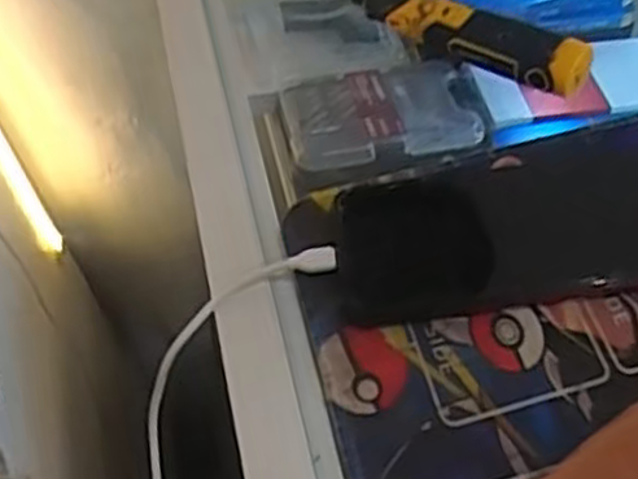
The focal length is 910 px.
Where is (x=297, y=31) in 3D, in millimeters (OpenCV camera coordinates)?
(-17, -174, 765)

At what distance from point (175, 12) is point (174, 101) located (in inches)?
4.78

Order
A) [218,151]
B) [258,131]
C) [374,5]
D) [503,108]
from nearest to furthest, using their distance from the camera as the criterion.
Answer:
[374,5]
[503,108]
[258,131]
[218,151]

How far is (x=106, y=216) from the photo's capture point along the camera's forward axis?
97.2cm

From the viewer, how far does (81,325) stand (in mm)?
968

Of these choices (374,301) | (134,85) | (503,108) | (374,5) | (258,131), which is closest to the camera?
(374,301)

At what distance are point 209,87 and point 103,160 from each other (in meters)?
0.14

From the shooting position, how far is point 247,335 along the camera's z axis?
0.43 metres

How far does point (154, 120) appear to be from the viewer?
0.88m

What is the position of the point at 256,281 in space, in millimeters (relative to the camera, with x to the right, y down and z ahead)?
(-28, 19, 417)

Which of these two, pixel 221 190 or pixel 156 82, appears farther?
pixel 221 190

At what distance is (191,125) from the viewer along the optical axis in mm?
897

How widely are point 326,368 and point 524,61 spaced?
0.19 metres

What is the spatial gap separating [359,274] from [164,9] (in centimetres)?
43.6

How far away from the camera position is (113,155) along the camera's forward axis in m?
0.91

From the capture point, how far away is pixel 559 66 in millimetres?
445

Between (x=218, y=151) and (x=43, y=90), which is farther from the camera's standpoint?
(x=218, y=151)

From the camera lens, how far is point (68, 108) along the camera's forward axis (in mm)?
844

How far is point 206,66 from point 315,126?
172 mm

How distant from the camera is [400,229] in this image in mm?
416

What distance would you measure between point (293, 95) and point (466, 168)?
1.031 ft

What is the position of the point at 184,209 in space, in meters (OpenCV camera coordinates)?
(-0.142, -0.032, 0.985)

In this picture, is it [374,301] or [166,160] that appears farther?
[166,160]
